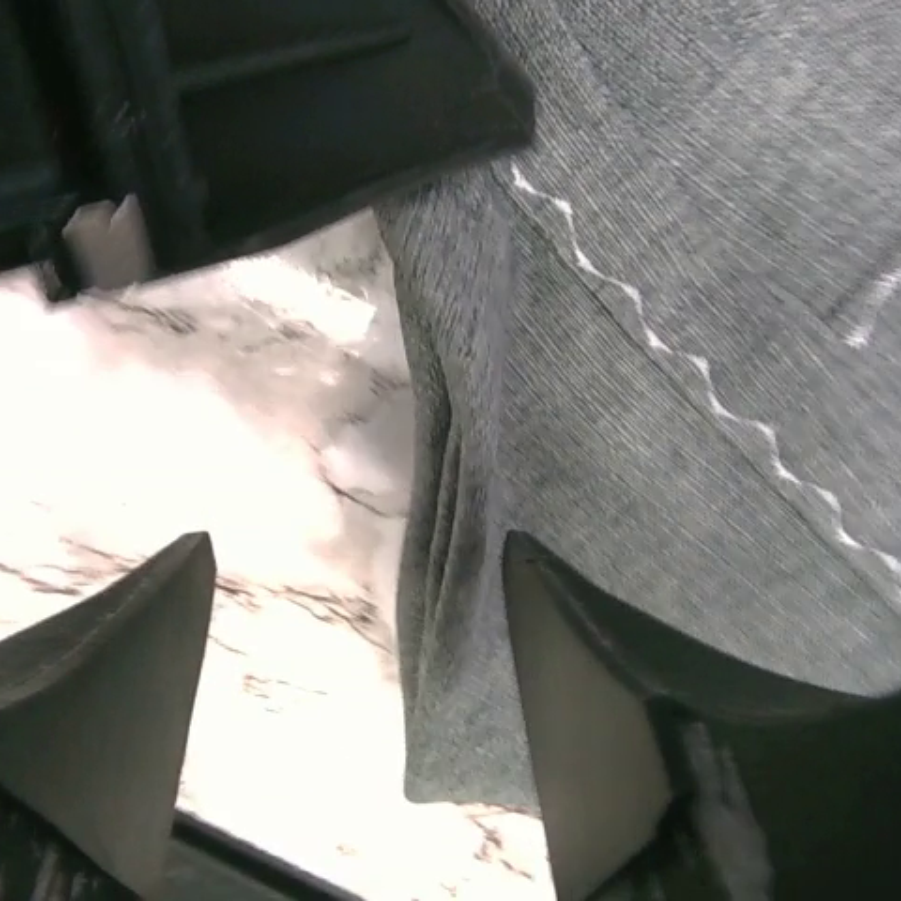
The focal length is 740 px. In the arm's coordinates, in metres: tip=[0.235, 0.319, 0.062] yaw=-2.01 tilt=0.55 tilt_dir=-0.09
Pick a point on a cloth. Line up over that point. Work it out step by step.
Cloth: pixel (691, 323)
Where the gripper would land: (401, 466)
Gap right in the image ≈ 0.068 m
Gap up in the image ≈ 0.040 m
Image right, in the arm's axes = (cos(yaw), sin(yaw)) = (cos(-2.01), sin(-2.01)) = (-0.425, -0.905)
Image up, in the arm's axes = (-sin(yaw), cos(yaw)) = (0.905, -0.425)
Move = gap right × image right + gap up × image up = 0.068 × (-0.425, -0.905) + 0.040 × (0.905, -0.425) = (0.007, -0.079) m
Goal = tip + move = (0.235, 0.319) + (0.007, -0.079) = (0.242, 0.240) m
Length of the move = √(0.007² + (-0.079)²) = 0.079 m
Lined up already (within 0.02 m)? 0.079 ≥ 0.02, so no
